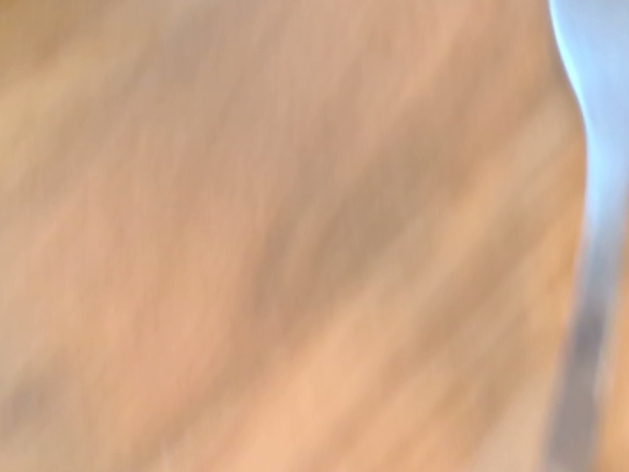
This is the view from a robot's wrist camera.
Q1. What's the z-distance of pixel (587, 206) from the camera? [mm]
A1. around 174 millimetres

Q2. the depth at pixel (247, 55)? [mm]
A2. around 172 millimetres

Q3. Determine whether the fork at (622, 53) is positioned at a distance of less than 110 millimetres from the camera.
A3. nope

